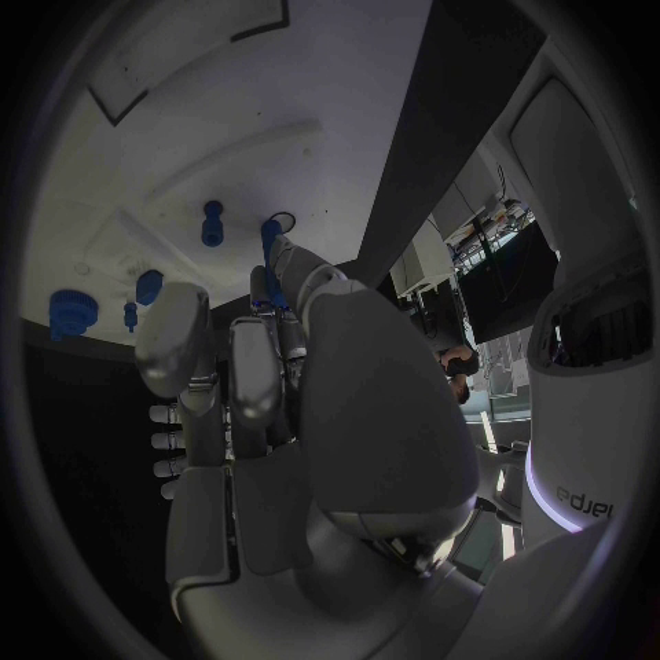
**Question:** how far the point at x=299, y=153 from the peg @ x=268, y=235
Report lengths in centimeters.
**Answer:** 4.9

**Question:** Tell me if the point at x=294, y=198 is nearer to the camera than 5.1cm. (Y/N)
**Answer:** N.

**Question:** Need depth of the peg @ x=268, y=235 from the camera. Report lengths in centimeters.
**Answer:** 11.9

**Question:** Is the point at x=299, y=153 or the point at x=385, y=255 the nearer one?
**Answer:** point at x=299, y=153

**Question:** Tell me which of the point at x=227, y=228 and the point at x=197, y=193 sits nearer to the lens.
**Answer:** point at x=197, y=193

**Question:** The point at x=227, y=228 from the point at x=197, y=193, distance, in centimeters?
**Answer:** 3.5

